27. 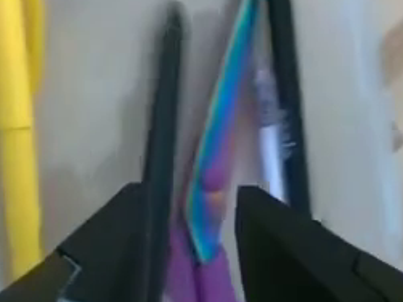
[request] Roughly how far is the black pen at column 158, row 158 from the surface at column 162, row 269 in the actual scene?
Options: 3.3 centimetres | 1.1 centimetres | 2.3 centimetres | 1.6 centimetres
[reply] 3.3 centimetres
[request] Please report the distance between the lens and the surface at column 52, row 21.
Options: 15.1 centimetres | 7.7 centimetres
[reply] 15.1 centimetres
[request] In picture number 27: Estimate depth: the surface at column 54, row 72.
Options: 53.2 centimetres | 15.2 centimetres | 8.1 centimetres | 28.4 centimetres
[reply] 15.2 centimetres
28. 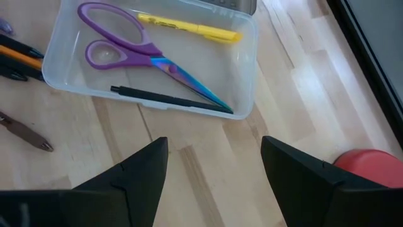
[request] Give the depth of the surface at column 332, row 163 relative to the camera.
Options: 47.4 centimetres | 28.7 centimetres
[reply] 28.7 centimetres
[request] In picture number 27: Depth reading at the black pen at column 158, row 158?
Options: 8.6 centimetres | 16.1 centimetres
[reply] 16.1 centimetres
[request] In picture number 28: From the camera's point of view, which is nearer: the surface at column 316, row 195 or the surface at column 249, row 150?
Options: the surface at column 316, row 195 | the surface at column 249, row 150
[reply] the surface at column 316, row 195
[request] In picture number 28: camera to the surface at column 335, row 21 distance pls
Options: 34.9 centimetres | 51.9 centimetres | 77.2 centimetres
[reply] 34.9 centimetres
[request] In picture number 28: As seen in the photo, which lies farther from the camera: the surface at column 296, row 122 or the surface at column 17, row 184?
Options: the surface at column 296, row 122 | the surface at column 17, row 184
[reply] the surface at column 296, row 122
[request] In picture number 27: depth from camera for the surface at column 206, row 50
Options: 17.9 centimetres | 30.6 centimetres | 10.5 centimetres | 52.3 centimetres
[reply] 17.9 centimetres
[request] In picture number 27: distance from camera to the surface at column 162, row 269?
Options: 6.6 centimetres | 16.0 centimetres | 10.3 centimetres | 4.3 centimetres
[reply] 16.0 centimetres
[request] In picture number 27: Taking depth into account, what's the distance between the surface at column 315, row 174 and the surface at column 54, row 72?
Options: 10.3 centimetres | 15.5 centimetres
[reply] 10.3 centimetres
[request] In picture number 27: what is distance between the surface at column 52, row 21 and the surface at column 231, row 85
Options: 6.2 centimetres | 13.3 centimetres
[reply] 6.2 centimetres
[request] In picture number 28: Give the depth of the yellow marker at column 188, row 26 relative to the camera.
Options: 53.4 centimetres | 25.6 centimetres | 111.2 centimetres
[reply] 25.6 centimetres
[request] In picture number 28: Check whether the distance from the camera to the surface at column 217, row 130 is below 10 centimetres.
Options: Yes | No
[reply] No
